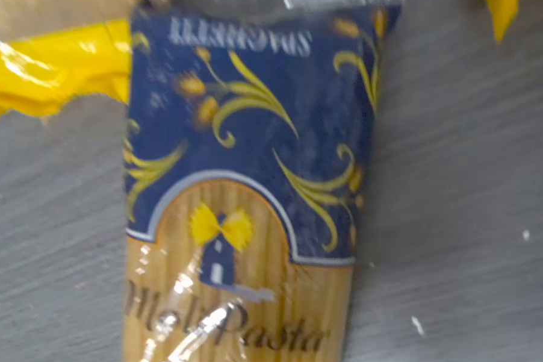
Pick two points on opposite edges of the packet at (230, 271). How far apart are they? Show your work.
Actual size ≈ 7.2 cm
Edges: (127, 265), (351, 280)
Size in pixels = √((351 − 127)² + (280 − 265)²) = 225 px
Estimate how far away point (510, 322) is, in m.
0.128
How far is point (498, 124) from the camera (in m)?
0.123
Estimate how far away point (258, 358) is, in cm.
12.5
